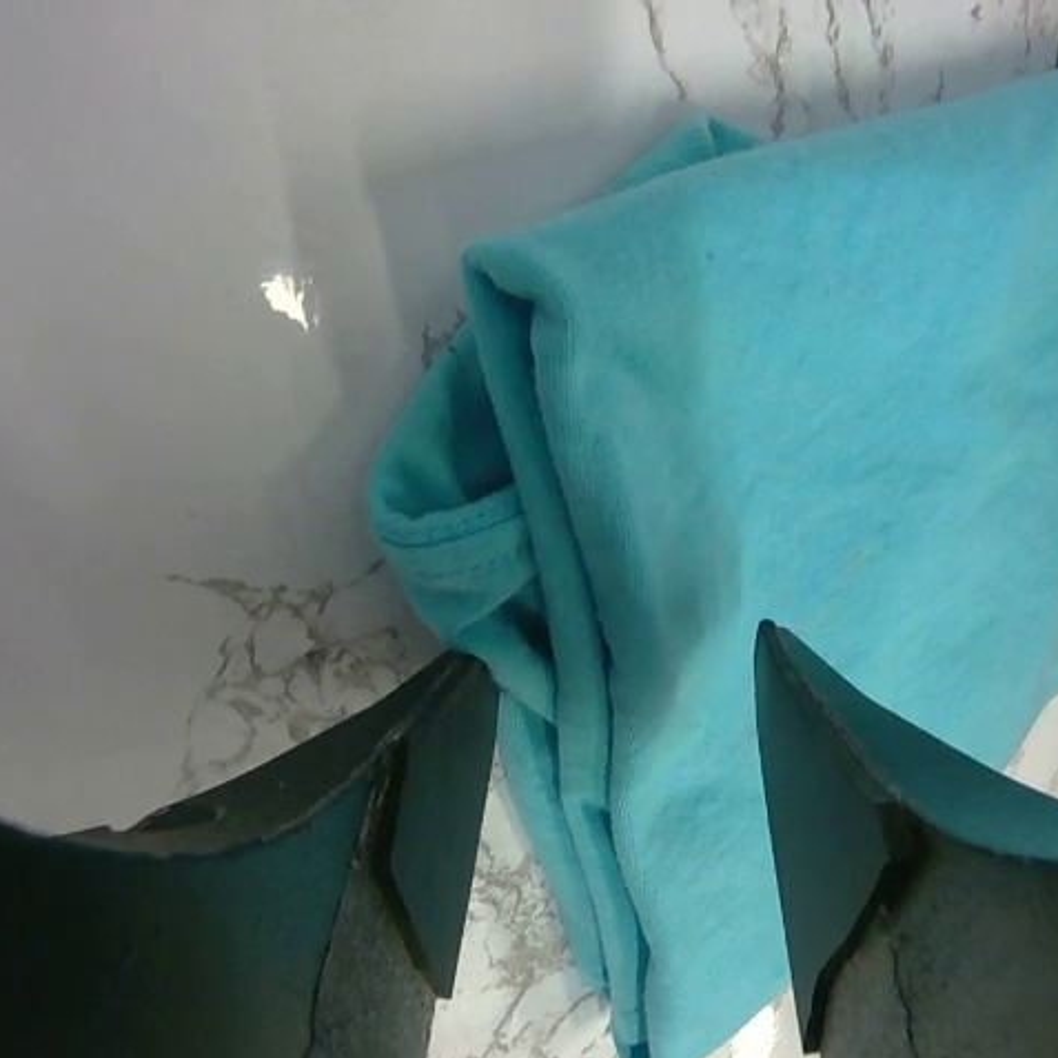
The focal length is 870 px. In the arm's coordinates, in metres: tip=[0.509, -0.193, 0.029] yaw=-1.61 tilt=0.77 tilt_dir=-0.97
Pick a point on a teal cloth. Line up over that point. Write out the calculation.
Teal cloth: at (835, 387)
Where the gripper would land: (619, 644)
Offset right in the picture ~ 0.045 m
Offset up in the picture ~ 0.038 m
Picture right, in the arm's axes = (cos(yaw), sin(yaw)) = (cos(-1.61), sin(-1.61)) = (-0.039, -0.999)
Picture up, in the arm's axes = (-sin(yaw), cos(yaw)) = (0.999, -0.039)
Move = offset right * picture right + offset up * picture up = 0.045 * (-0.039, -0.999) + 0.038 * (0.999, -0.039) = (0.036, -0.046) m
New position = tip + move = (0.509, -0.193) + (0.036, -0.046) = (0.545, -0.239) m
Length of the move = sqrt(0.036**2 + (-0.046)**2) = 0.058 m
Lined up before moving (within 0.02 m)? 0.058 >= 0.02, so no
